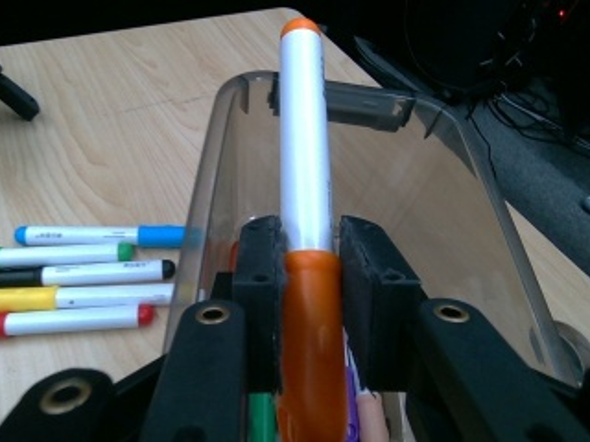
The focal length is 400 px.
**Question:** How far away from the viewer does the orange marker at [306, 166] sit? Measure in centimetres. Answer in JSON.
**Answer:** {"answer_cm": 12.8}

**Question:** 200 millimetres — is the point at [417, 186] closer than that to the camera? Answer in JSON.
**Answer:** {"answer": false}

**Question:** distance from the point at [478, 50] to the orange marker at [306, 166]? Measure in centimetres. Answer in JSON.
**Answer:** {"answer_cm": 157.7}

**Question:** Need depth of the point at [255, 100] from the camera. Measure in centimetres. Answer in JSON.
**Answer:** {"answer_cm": 26.4}

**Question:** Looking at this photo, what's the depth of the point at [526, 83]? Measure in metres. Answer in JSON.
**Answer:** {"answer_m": 1.813}

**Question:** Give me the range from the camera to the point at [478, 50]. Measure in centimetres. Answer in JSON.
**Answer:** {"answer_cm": 144.3}

